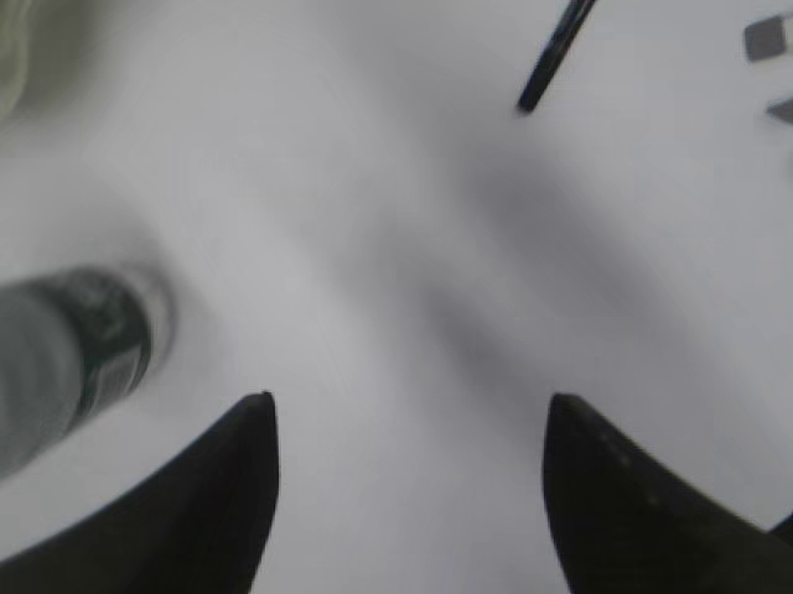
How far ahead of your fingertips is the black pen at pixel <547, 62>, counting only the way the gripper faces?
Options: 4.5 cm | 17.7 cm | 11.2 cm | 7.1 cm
17.7 cm

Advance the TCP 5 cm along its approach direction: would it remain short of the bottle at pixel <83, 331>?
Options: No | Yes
Yes

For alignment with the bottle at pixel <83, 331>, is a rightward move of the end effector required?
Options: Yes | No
No

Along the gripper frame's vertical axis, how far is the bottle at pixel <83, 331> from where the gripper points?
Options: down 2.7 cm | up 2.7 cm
down 2.7 cm

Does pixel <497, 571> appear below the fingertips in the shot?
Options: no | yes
yes

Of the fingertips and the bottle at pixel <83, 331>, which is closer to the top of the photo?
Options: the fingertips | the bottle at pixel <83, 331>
the bottle at pixel <83, 331>

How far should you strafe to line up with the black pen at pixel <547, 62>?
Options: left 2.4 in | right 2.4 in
right 2.4 in

